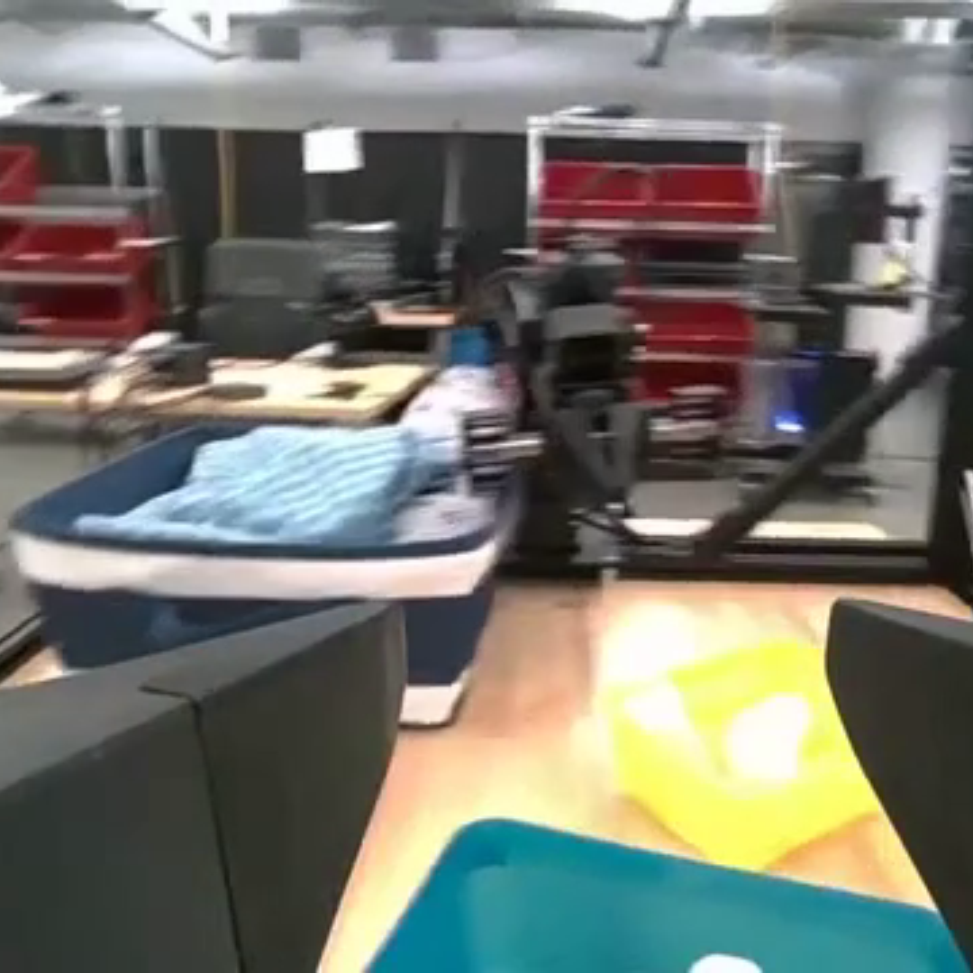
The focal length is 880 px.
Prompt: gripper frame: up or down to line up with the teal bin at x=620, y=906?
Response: down

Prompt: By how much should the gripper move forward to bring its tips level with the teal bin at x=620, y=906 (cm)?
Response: 16.2

